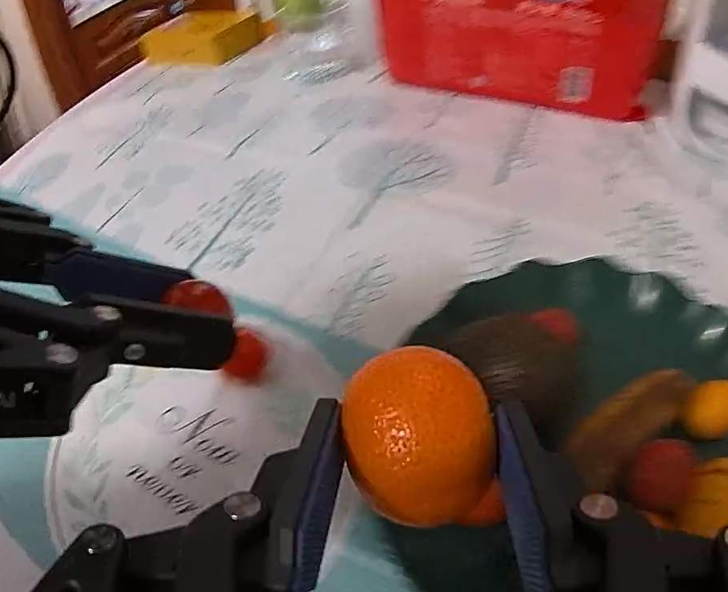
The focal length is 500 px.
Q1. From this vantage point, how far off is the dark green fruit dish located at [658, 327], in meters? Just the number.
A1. 0.258

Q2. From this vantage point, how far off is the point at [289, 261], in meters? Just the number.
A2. 0.346

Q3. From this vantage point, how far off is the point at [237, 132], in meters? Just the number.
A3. 0.477

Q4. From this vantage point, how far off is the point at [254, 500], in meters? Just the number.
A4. 0.082

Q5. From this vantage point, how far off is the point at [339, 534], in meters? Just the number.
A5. 0.222

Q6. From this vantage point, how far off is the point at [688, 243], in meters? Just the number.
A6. 0.318

